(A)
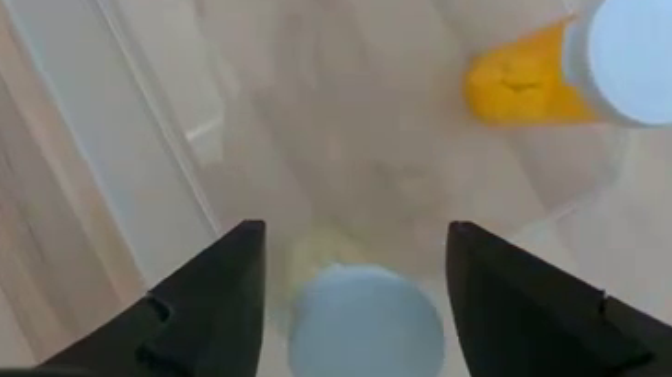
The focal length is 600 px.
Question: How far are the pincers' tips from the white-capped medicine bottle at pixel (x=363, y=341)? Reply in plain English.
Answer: The distance from the fingertips to the white-capped medicine bottle at pixel (x=363, y=341) is 23 mm.

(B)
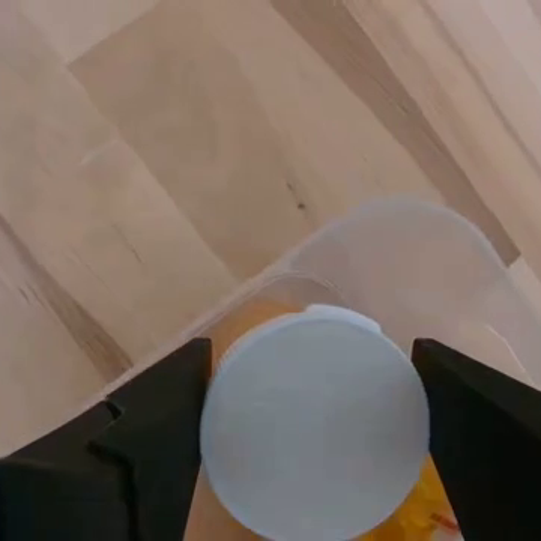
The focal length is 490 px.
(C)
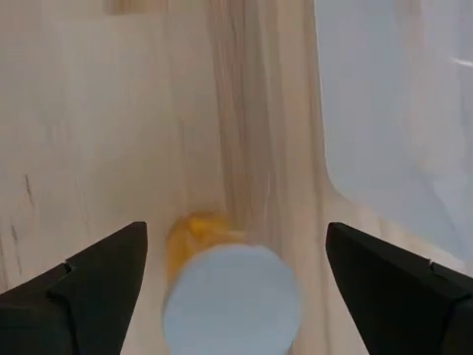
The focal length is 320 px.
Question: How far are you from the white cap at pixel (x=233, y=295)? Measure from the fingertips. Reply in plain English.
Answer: Straight-line range from the fingertips to the white cap at pixel (x=233, y=295): 30 mm.

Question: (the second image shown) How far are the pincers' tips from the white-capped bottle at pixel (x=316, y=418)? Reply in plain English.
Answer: The Euclidean distance from the gripper fingertips to the white-capped bottle at pixel (x=316, y=418) is 22 mm.

